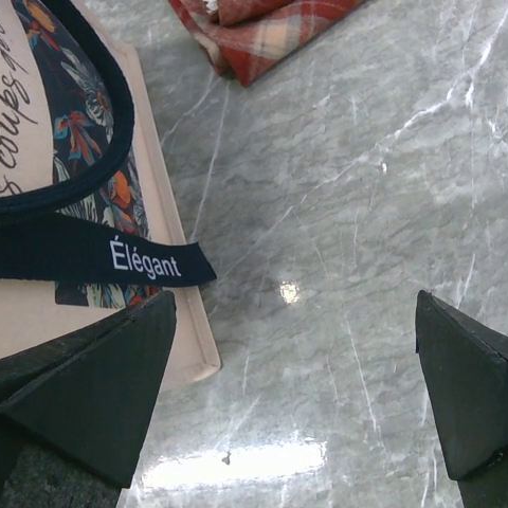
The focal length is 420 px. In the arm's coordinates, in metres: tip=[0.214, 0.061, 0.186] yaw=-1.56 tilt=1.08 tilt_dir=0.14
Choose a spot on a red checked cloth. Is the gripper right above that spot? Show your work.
Red checked cloth: pixel (243, 44)
Where the gripper would land: (356, 319)
Error right in the image ≈ -0.092 m
Error up in the image ≈ 0.240 m
Image right, in the arm's axes = (cos(yaw), sin(yaw)) = (cos(-1.56), sin(-1.56)) = (0.011, -1.000)
Image up, in the arm's axes = (-sin(yaw), cos(yaw)) = (1.000, 0.011)
Move = error right × image right + error up × image up = -0.092 × (0.011, -1.000) + 0.240 × (1.000, 0.011) = (0.239, 0.095) m
Goal = tip + move = (0.214, 0.061) + (0.239, 0.095) = (0.453, 0.156) m
Distance to move = √(0.239² + 0.095²) = 0.257 m
Lined up (within 0.02 m)? 0.257 ≥ 0.02, so no
